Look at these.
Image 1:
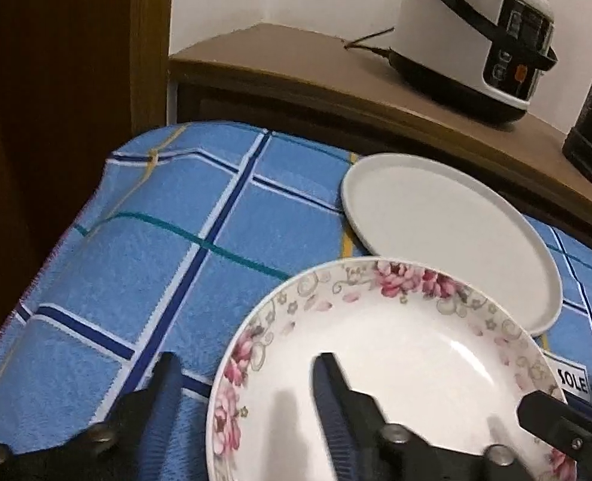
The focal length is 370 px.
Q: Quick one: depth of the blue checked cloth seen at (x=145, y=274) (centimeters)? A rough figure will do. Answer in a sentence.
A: The estimated depth of the blue checked cloth seen at (x=145, y=274) from the camera is 17 centimeters.
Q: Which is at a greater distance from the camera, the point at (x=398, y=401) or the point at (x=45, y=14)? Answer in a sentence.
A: Comparing how far the point at (x=398, y=401) and the point at (x=45, y=14) are from the camera, the farther is the point at (x=45, y=14).
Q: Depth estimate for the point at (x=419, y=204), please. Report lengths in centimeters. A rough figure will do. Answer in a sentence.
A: Judging by eye, the point at (x=419, y=204) is 28 centimeters from the camera.
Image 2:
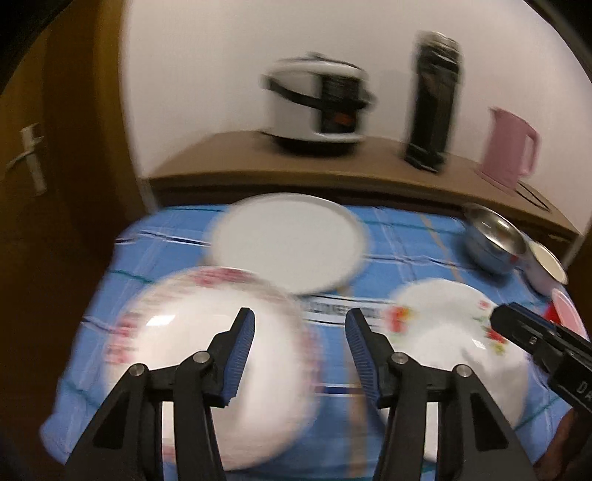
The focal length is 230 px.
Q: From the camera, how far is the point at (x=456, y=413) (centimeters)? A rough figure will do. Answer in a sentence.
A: From where the picture was taken, the point at (x=456, y=413) is about 5 centimeters away.
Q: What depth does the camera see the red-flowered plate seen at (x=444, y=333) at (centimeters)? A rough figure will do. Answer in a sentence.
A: The estimated depth of the red-flowered plate seen at (x=444, y=333) from the camera is 18 centimeters.
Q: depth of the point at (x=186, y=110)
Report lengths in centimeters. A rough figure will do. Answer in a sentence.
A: From the viewpoint of this photo, the point at (x=186, y=110) is 46 centimeters away.
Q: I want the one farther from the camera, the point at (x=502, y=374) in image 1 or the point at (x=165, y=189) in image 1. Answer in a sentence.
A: Measured from the camera, the farther of the point at (x=502, y=374) in image 1 and the point at (x=165, y=189) in image 1 is the point at (x=165, y=189) in image 1.
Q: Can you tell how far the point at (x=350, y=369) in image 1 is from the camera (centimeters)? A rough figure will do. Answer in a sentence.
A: From the lens, the point at (x=350, y=369) in image 1 is about 16 centimeters away.
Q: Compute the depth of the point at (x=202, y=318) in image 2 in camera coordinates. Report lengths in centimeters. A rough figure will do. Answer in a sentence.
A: Measured from the camera, the point at (x=202, y=318) in image 2 is 19 centimeters away.
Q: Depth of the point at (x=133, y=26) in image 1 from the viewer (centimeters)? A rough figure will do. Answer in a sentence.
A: The distance from the camera to the point at (x=133, y=26) in image 1 comes out to 25 centimeters.
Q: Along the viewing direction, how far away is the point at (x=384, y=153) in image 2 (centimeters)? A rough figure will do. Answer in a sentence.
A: Judging by eye, the point at (x=384, y=153) in image 2 is 48 centimeters from the camera.
